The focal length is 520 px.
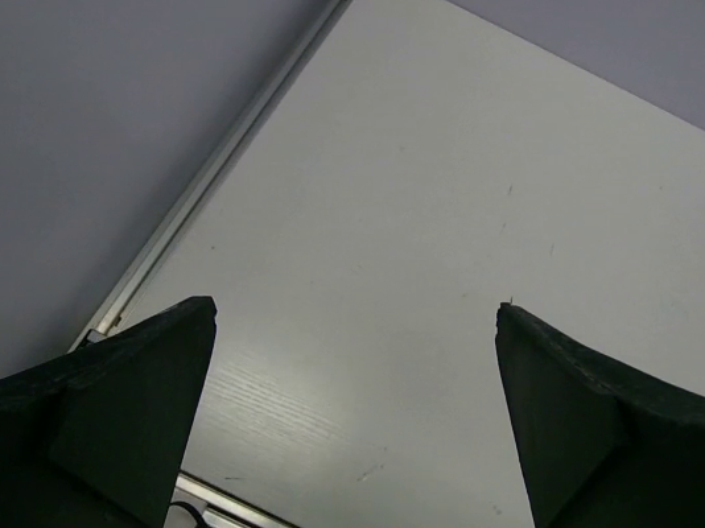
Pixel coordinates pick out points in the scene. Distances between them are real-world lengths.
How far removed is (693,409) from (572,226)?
0.597 metres

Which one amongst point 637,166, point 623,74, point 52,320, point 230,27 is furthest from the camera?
point 623,74

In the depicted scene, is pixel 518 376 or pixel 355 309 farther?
pixel 355 309

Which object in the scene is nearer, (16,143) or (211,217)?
(16,143)

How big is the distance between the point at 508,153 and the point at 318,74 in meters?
0.259

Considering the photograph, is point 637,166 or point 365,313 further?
point 637,166

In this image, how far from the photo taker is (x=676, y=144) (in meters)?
0.710

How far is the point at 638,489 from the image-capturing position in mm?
68

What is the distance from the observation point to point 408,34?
2.302 feet

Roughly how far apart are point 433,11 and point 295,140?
31.5cm

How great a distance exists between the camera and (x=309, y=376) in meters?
0.498

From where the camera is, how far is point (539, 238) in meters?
0.605

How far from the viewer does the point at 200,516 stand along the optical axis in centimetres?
43.7

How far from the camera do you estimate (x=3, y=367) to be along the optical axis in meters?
0.429

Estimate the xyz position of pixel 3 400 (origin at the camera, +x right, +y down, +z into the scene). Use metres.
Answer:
(-0.049, 0.019, 0.075)

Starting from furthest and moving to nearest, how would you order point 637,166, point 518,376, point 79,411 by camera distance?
1. point 637,166
2. point 518,376
3. point 79,411

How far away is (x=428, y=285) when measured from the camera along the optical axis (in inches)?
21.88

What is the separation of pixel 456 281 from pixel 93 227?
0.359m

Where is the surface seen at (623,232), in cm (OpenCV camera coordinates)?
(33.9, -3.9, 63.1)

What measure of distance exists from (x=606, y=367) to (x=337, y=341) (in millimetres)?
431

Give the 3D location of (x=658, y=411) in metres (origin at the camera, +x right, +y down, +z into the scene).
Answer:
(0.042, 0.020, 0.070)

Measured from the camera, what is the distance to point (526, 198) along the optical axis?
24.59 inches

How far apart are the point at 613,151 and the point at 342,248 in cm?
40.9
